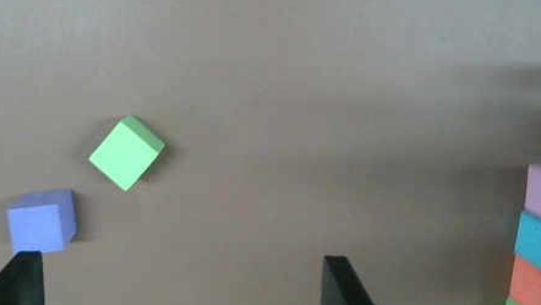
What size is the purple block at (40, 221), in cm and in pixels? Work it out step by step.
Real size ~ 7.9 cm
Endpoints: (9, 225), (75, 218)
Size in the image = sqrt((75 - 9)**2 + (225 - 218)**2) = 66 px
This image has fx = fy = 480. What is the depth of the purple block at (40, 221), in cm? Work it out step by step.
Depth = focal length * real size / size in the image = 480 * 7.9 / 66 = 57.5 cm
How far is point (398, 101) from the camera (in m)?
0.617
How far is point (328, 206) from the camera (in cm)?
63.5
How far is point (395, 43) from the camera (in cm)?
60.7
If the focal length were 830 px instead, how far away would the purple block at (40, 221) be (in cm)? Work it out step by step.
Depth = focal length * real size / size in the image = 830 * 7.9 / 66 = 99.3 cm
